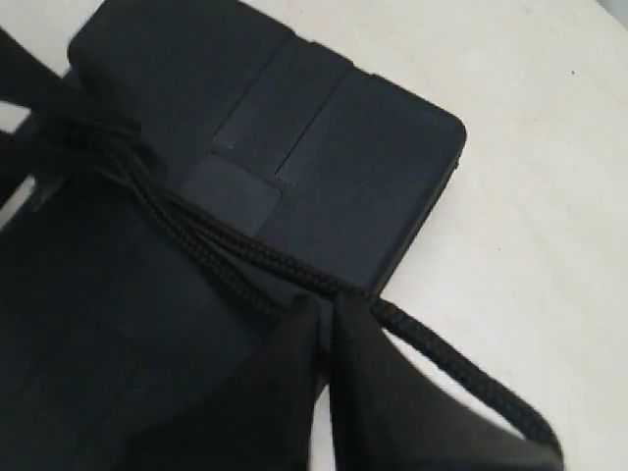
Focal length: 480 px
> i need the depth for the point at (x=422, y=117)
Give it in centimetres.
It's 25.0 centimetres away.
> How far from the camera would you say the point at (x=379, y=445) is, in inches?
Its depth is about 2.2 inches.
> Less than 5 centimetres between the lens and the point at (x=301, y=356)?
No
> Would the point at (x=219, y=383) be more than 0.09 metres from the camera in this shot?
Yes
